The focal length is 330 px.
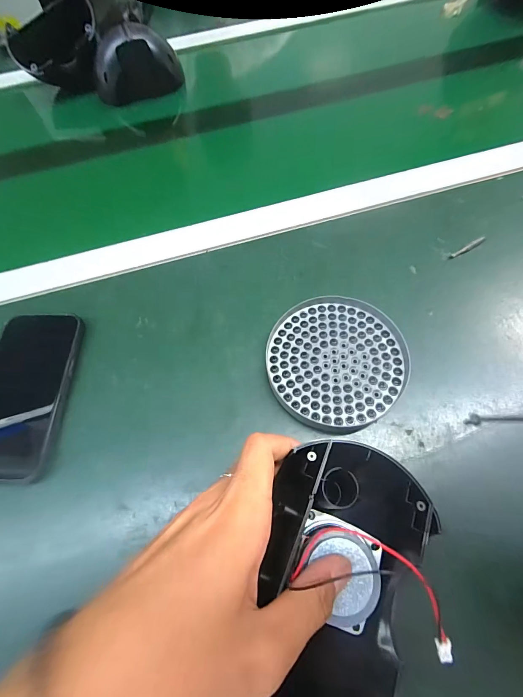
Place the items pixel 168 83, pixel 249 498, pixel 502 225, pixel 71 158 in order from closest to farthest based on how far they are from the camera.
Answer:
1. pixel 249 498
2. pixel 502 225
3. pixel 168 83
4. pixel 71 158

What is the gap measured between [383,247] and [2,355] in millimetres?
377

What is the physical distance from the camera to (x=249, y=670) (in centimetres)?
12.3

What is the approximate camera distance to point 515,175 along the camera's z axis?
0.37 m

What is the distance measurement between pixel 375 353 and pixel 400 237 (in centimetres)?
14.7

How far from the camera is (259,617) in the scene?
13.5 centimetres

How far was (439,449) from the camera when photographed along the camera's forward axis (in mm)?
248

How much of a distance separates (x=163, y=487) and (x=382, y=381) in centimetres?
19.2

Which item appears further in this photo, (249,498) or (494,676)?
(494,676)

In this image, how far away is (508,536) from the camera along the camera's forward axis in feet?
0.70

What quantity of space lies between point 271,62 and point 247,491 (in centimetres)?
125.6

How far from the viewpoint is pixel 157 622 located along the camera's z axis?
0.12 m

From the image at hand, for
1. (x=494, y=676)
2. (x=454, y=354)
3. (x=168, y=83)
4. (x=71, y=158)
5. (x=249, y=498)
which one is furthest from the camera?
(x=71, y=158)

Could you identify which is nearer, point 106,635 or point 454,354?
point 106,635

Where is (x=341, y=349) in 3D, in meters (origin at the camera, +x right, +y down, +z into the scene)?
(0.068, 0.001, 0.277)

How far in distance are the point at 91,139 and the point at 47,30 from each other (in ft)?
0.52

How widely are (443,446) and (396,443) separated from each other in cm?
3.5

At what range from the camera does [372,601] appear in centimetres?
17.2

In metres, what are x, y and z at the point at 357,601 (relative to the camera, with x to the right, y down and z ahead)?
(0.050, 0.133, 0.171)

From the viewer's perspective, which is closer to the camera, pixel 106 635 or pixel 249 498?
pixel 106 635

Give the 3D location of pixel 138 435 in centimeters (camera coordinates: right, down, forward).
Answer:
(-10.2, 7.2, 26.8)

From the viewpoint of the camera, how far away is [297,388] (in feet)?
0.86

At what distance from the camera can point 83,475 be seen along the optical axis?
25.5cm
